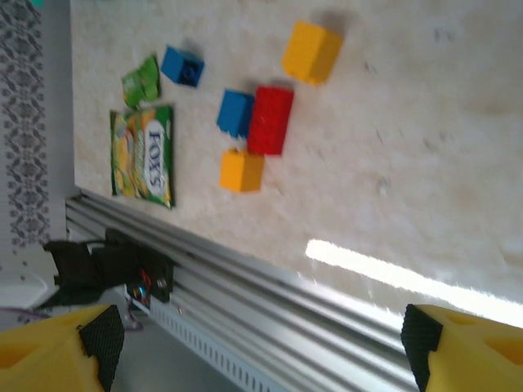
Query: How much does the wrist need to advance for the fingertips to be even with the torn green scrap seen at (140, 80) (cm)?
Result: 41.0 cm.
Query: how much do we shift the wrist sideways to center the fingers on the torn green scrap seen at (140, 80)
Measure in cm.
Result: 16.9 cm left.
